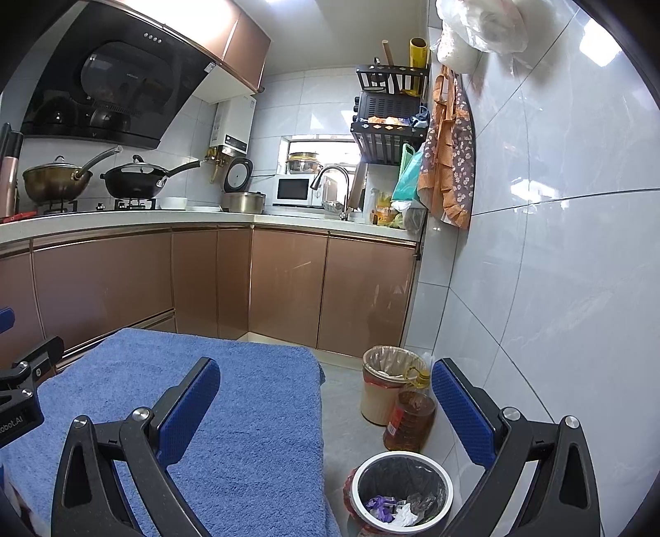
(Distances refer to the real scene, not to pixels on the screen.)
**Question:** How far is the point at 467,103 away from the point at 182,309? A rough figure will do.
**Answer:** 146 centimeters

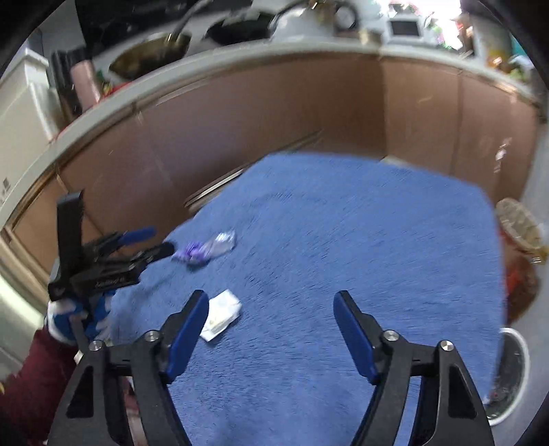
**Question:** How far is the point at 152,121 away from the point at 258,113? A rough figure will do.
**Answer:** 31 centimeters

